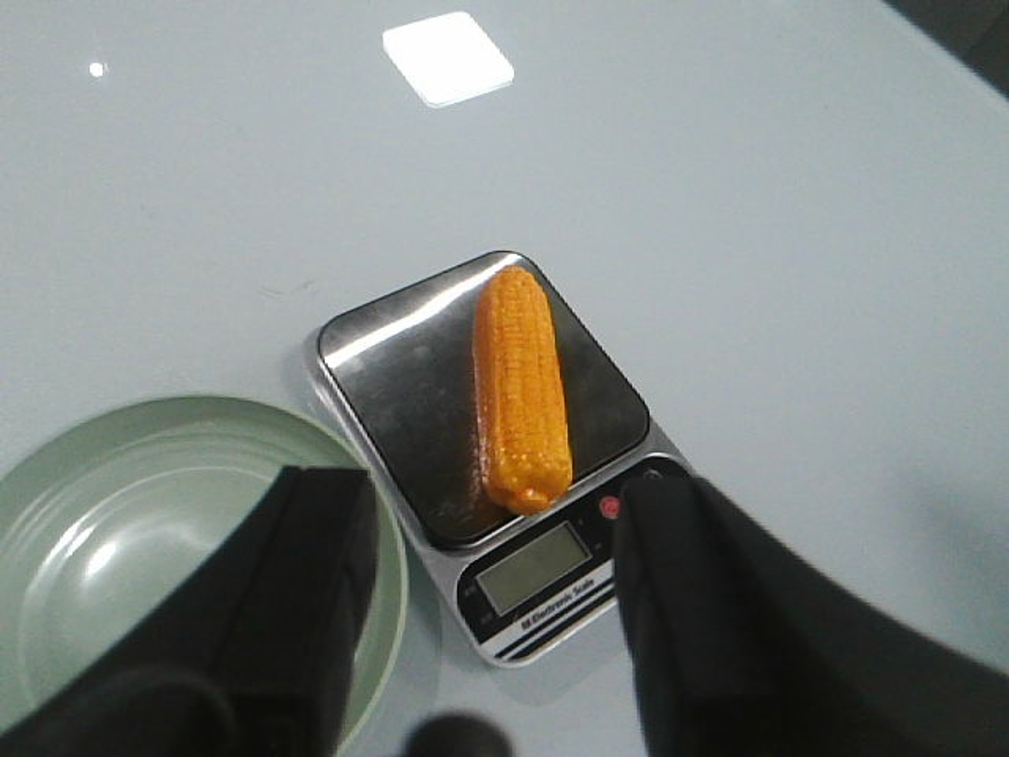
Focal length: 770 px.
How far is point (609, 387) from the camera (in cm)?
41.5
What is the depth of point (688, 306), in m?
0.50
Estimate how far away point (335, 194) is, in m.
0.51
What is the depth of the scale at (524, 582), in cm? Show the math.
True size ≈ 19.6 cm
Edge pixels: (411, 286), (613, 606)
Size in pixels = √((613 − 411)² + (606 − 286)²) = 378 px
Distance = focal length × true size / size in pixels = 770 × 19.6 / 378 = 39.9 cm
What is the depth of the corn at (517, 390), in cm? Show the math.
True size ≈ 4.2 cm
Edge pixels: (476, 394), (562, 386)
Size in pixels = √((562 − 476)² + (394 − 386)²) = 86 px
Distance = focal length × true size / size in pixels = 770 × 4.2 / 86 = 37.6 cm
